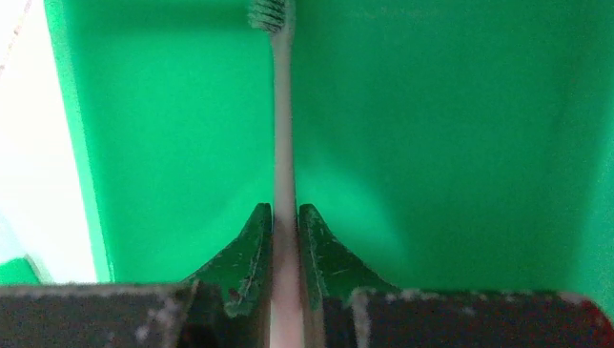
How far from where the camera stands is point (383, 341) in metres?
0.03

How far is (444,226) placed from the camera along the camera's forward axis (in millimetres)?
139

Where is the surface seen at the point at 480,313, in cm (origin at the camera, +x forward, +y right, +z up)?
(3.4, 1.4, -1.1)

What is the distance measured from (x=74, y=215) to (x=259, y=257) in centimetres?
21.9

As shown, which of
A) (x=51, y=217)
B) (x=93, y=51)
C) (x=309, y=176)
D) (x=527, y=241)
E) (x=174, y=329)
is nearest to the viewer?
(x=174, y=329)

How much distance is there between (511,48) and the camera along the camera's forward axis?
11.3cm

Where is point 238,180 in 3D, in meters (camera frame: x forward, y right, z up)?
(0.141, -0.024, -0.002)

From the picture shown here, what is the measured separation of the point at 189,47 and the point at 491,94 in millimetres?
87

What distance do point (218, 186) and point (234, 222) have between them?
16 millimetres

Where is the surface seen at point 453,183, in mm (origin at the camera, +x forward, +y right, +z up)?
(133, 47, -3)

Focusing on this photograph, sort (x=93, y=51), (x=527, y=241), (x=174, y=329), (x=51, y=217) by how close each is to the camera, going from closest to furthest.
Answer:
(x=174, y=329) → (x=93, y=51) → (x=527, y=241) → (x=51, y=217)

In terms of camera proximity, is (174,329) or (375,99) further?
(375,99)

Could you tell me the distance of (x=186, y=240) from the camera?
12.7 cm

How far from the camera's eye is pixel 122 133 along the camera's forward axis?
0.10 metres

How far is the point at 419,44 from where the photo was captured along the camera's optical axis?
0.410ft

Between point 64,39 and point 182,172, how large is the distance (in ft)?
0.15

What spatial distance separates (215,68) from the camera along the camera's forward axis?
0.12m

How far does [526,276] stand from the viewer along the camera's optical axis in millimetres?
130

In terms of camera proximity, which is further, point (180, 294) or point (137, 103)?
point (137, 103)

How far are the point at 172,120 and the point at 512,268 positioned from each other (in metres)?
0.11

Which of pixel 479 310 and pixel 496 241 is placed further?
pixel 496 241

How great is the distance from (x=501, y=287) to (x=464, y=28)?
3.23 inches

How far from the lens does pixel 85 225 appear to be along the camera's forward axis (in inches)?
10.17
